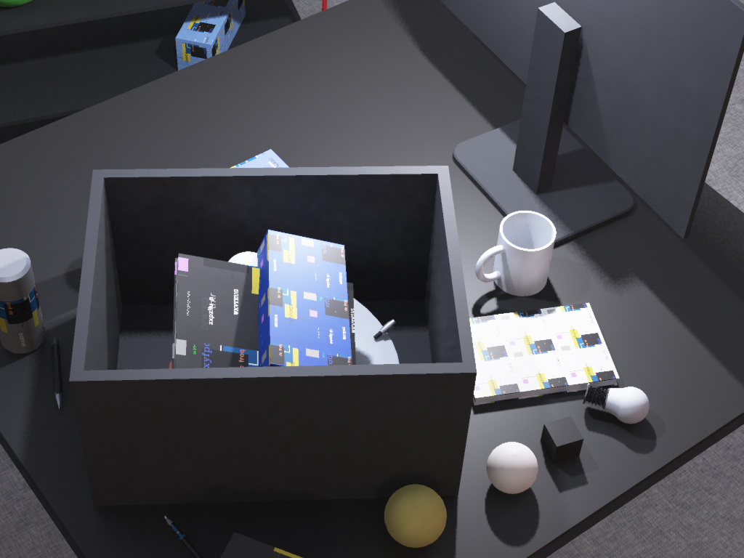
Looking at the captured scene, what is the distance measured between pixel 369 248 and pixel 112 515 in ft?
1.412

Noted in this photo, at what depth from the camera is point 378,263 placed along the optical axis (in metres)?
1.670

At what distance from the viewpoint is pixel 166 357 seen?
1.649m

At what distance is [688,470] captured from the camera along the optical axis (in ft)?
7.832

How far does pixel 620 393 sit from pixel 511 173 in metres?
0.406

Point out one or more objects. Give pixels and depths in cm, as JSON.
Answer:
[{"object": "ball", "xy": [415, 516], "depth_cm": 144.4}, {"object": "bulb", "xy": [620, 402], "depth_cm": 158.9}]

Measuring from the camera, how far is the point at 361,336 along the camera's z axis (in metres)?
1.615

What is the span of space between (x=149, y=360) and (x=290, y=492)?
0.258 m

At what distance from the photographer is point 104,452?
1437 millimetres

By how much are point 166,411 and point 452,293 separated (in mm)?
320

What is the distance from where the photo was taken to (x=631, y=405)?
158.3 cm

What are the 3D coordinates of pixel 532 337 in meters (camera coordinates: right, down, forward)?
(0.195, 0.071, 1.677)

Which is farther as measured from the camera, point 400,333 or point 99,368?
point 400,333

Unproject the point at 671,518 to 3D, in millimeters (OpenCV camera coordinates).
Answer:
(503, 402, 2320)

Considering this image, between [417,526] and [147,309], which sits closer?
[417,526]

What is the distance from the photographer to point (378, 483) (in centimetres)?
150.9

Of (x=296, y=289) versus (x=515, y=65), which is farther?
(x=515, y=65)

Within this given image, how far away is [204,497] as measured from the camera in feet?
4.952
